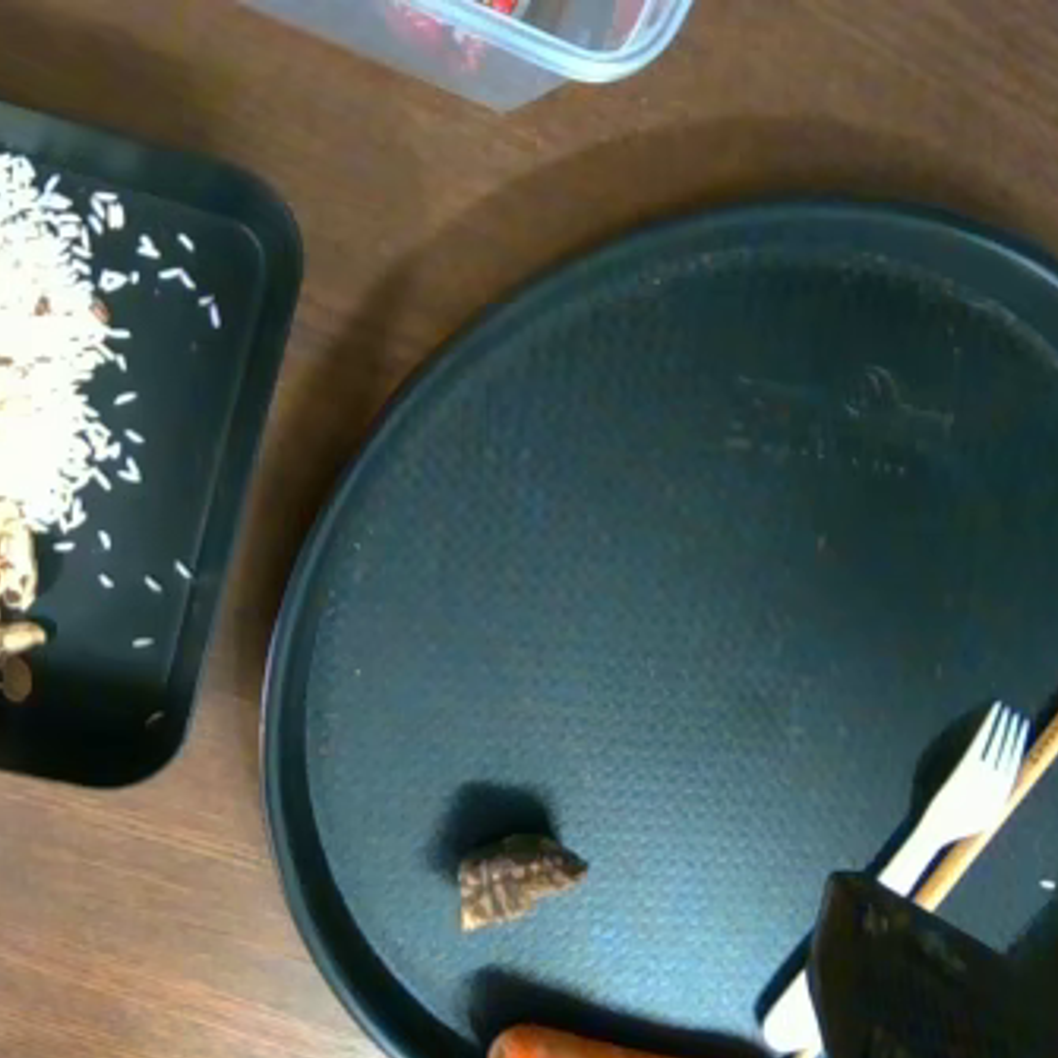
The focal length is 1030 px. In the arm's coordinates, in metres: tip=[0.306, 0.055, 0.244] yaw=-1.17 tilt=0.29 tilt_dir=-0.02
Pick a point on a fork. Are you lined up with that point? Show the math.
Fork: at (971, 803)
Going straight down, the gripper lands at: (293, 525)
Gap right in the image ≈ 0.260 m
Gap up in the image ≈ -0.111 m
Image right, in the arm's axes = (cos(yaw), sin(yaw)) = (cos(-1.17), sin(-1.17)) = (0.390, -0.921)
Image up, in the arm's axes = (-sin(yaw), cos(yaw)) = (0.921, 0.390)
Move = gap right × image right + gap up × image up = 0.260 × (0.390, -0.921) + (-0.111) × (0.921, 0.390) = (-0.001, -0.283) m
Goal = tip + move = (0.306, 0.055) + (-0.001, -0.283) = (0.305, -0.228) m
Distance to move = √((-0.001)² + (-0.283)²) = 0.283 m
Lined up (within 0.02 m)? 0.283 ≥ 0.02, so no
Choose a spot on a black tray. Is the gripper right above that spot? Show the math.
Black tray: at (769, 506)
Going straight down, the gripper lands at: (293, 525)
Gap right in the image ≈ 0.167 m
Gap up in the image ≈ 0.005 m
Image right, in the arm's axes = (cos(yaw), sin(yaw)) = (cos(-1.17), sin(-1.17)) = (0.390, -0.921)
Image up, in the arm's axes = (-sin(yaw), cos(yaw)) = (0.921, 0.390)
Move = gap right × image right + gap up × image up = 0.167 × (0.390, -0.921) + 0.005 × (0.921, 0.390) = (0.070, -0.152) m
Goal = tip + move = (0.306, 0.055) + (0.070, -0.152) = (0.376, -0.097) m
Distance to move = √(0.070² + (-0.152)²) = 0.167 m
Lined up (within 0.02 m)? 0.167 ≥ 0.02, so no
